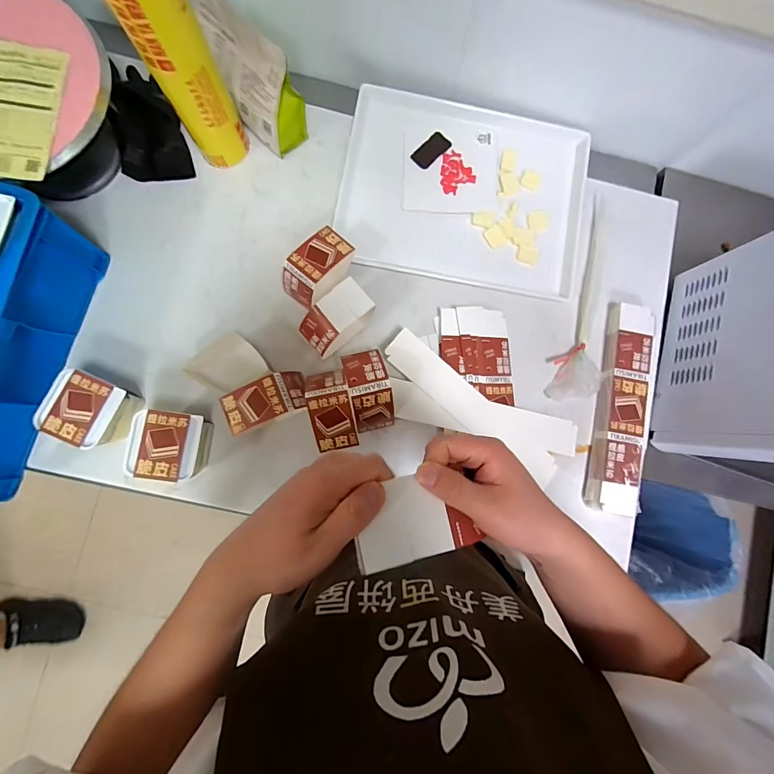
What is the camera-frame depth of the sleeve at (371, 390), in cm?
55.5
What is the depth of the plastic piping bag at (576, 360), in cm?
64.0
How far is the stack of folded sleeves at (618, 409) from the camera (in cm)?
61.7
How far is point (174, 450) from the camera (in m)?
0.506
